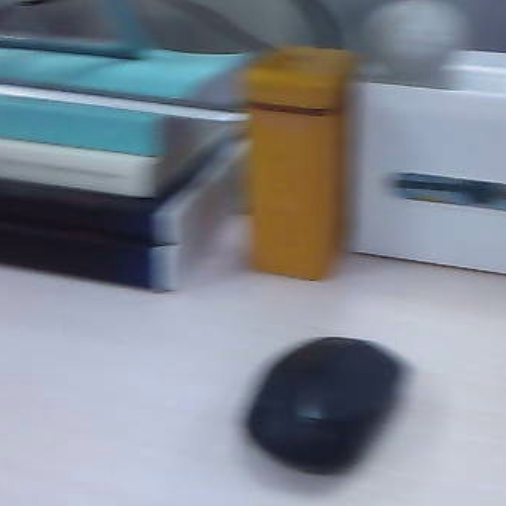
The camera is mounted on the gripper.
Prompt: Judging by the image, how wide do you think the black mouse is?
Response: 0.057 m

